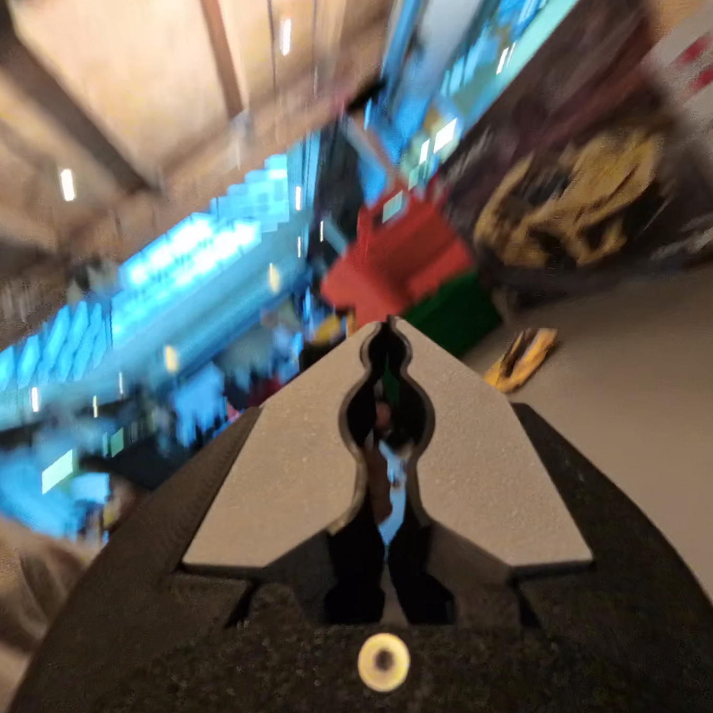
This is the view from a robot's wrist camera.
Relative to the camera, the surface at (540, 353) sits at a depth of 463 mm.
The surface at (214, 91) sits 4573 mm from the camera.
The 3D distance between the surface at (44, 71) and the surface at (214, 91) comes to 1659 mm.
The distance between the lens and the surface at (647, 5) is 319 mm.
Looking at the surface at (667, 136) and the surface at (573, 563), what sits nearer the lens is the surface at (573, 563).
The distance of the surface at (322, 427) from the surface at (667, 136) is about 440 mm.
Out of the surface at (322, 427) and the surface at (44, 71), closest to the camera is the surface at (322, 427).
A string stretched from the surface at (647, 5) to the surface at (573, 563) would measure 442 mm.
